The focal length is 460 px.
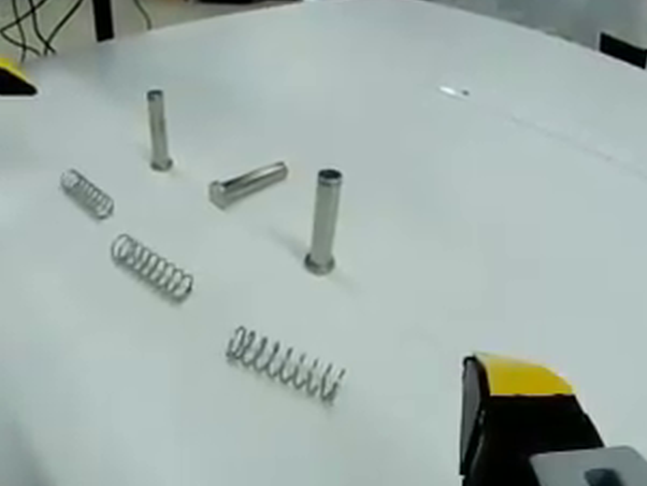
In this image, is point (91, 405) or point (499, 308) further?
point (499, 308)

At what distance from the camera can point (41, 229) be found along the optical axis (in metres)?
0.247

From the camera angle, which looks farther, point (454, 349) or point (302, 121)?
point (302, 121)

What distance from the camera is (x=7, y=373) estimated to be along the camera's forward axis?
0.547 ft

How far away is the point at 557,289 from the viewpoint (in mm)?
253

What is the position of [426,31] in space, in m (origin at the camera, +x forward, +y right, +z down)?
(0.751, 0.203, -0.368)

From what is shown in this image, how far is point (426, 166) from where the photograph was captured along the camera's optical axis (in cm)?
35.3

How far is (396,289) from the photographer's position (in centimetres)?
24.5

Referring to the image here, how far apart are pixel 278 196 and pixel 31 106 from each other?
12.03 inches

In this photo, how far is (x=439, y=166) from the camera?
13.98 inches

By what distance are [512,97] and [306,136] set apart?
29.3cm

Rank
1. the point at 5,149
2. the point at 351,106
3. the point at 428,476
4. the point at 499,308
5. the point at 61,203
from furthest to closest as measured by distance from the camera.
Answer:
the point at 351,106
the point at 5,149
the point at 61,203
the point at 499,308
the point at 428,476

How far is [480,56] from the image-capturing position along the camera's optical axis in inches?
25.09

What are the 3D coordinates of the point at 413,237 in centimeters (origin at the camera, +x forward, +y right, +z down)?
(28.1, 5.6, -0.2)

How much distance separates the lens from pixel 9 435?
144 mm

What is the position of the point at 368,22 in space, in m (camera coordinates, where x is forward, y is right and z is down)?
(0.765, 0.097, -0.394)

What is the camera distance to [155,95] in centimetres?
28.0

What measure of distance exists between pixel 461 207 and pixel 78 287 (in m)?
0.249

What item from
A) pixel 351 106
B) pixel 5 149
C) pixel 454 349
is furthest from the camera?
pixel 351 106

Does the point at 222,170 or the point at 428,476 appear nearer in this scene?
the point at 428,476

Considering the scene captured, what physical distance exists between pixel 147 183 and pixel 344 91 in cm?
25.4

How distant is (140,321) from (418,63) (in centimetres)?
51.1

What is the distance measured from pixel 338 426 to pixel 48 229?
8.19 inches
